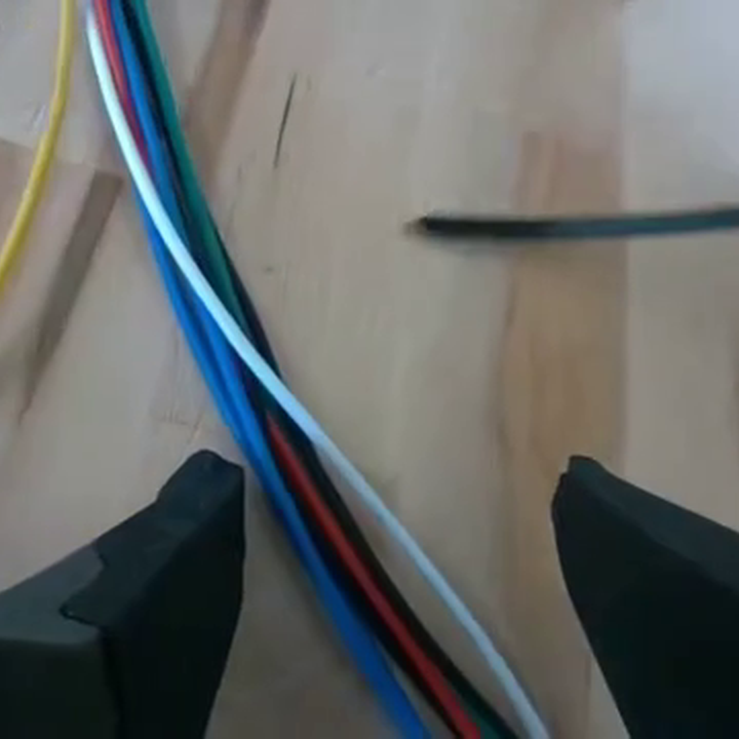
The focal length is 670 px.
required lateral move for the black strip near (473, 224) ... Right
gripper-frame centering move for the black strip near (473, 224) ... Right 0.7 in, then up 1.5 in
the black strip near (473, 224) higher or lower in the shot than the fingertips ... Higher
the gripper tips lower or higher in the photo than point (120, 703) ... Higher
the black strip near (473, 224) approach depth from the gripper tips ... 1.5 in
